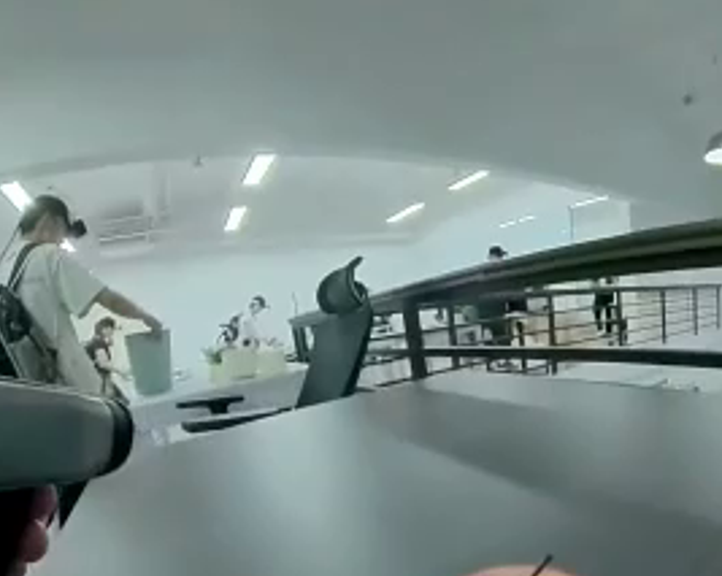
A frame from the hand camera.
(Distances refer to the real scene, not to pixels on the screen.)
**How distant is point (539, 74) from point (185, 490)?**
approx 13.8 feet

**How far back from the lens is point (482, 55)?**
11.0 feet or so.

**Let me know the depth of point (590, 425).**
Approximately 1.4 feet.

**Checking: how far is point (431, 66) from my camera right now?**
Around 10.5 feet.

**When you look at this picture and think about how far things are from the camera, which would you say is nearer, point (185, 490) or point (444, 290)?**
Going with point (185, 490).

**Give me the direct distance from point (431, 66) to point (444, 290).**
Just about 8.8 feet.

